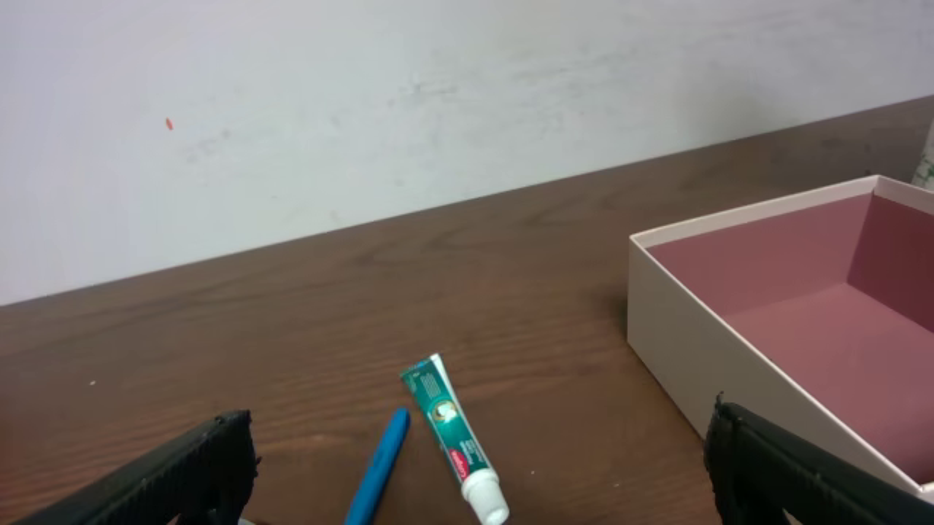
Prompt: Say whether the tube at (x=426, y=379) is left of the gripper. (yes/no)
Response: Yes.

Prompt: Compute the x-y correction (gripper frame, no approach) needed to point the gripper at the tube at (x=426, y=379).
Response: Left 3.0 centimeters and down 14.8 centimeters.

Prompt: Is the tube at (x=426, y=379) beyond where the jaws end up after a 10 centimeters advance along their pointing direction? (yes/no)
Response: Yes.

